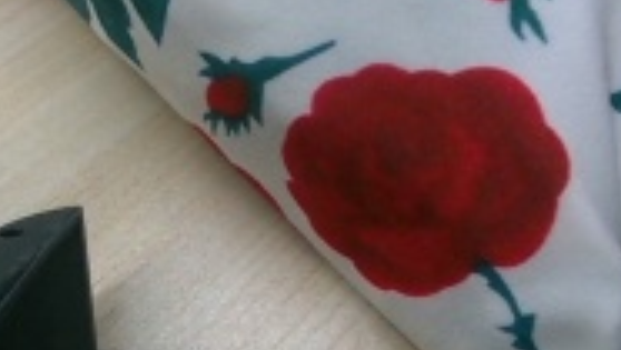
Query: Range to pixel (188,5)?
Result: 89 millimetres.
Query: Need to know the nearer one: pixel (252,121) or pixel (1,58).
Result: Pixel (252,121).
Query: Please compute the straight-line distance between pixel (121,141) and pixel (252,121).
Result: 38 millimetres.
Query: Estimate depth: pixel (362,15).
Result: 85 millimetres.
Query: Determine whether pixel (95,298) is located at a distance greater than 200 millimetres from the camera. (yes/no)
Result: No.
